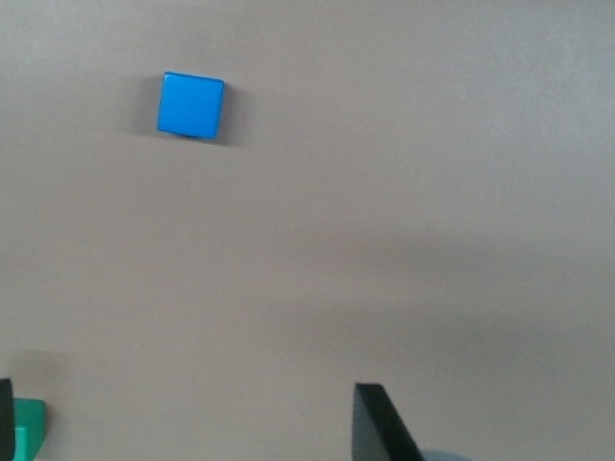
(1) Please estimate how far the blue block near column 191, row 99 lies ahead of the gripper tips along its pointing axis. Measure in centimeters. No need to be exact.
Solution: 33 cm
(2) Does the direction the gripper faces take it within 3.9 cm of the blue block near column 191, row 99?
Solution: No
